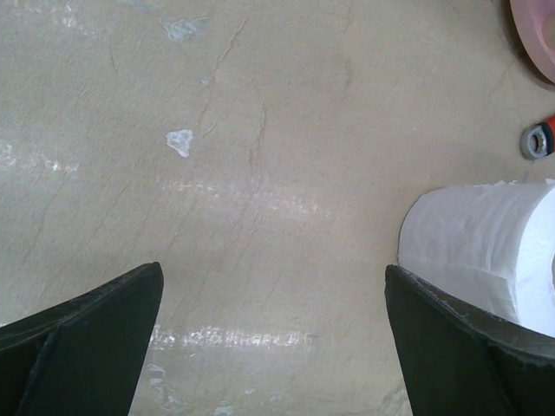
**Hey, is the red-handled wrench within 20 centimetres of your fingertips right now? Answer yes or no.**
No

